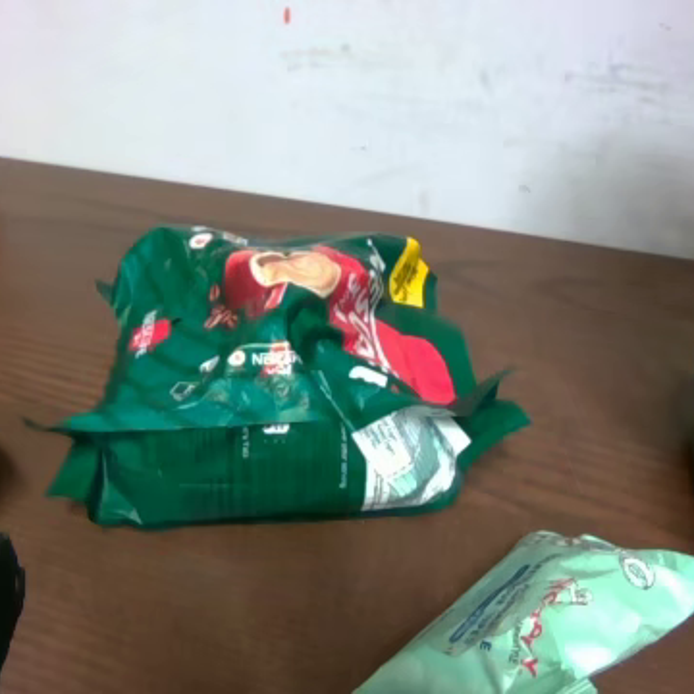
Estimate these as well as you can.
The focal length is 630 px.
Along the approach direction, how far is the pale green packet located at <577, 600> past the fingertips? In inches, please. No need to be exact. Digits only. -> 3
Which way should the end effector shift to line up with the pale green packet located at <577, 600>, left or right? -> right
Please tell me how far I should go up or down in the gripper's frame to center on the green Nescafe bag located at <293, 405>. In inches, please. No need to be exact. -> down: 3
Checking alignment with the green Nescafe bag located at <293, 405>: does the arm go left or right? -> left
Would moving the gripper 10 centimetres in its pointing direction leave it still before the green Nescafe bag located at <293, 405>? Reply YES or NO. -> YES
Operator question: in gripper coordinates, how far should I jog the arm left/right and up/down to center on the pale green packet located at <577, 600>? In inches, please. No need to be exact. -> right: 3 / down: 4
